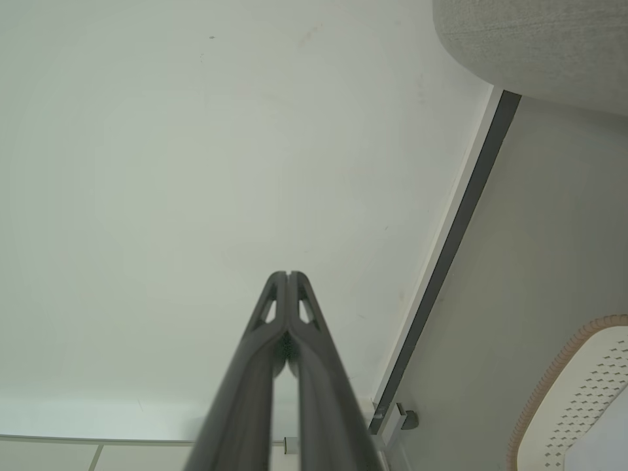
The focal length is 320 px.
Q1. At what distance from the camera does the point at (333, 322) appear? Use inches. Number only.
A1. 35.3

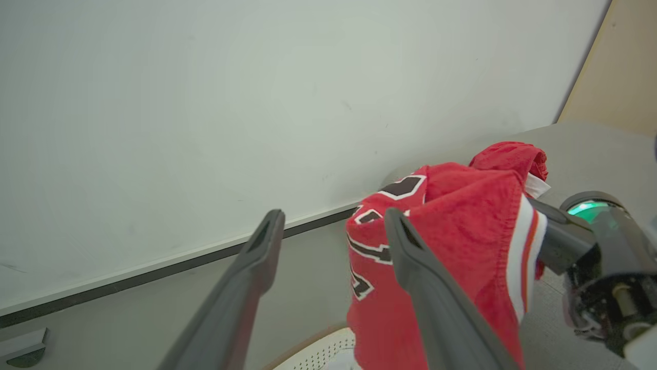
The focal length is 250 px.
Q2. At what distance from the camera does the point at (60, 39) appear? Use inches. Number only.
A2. 16.3

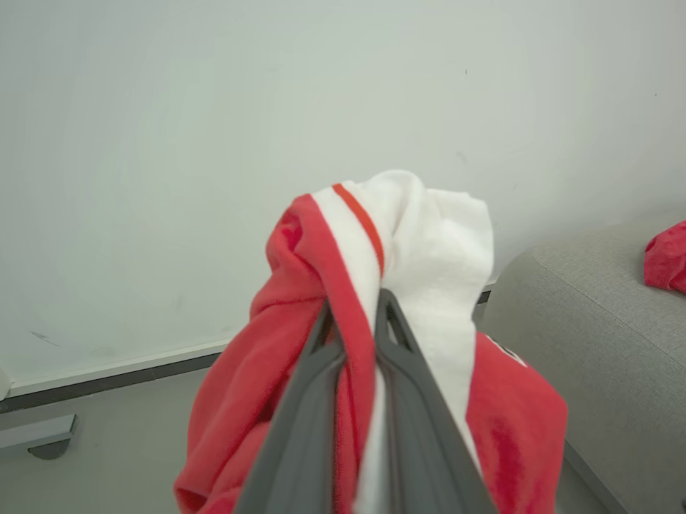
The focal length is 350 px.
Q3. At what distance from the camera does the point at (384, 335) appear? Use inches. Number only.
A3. 3.4

